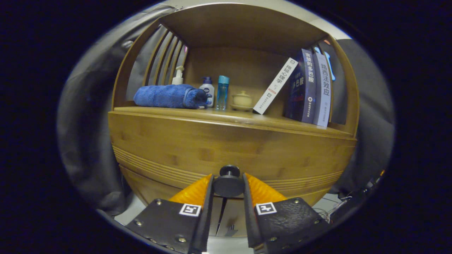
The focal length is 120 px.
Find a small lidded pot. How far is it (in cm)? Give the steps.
Pixel: (242, 100)
Endpoints: (232, 100), (252, 101)
Apparent size = √((252 - 232)² + (101 - 100)²) = 20 px
Physical size ≈ 6.9 cm
Distance = focal length · physical size / apparent size = 120 · 6.9 / 20 = 41.4 cm
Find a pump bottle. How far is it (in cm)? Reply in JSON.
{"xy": [178, 75], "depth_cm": 38.0}
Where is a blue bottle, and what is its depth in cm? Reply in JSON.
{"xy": [222, 92], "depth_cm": 40.4}
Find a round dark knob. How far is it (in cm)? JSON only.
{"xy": [228, 183], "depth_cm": 11.6}
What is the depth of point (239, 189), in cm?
11.5
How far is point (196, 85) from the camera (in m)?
0.48
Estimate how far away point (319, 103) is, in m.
0.22
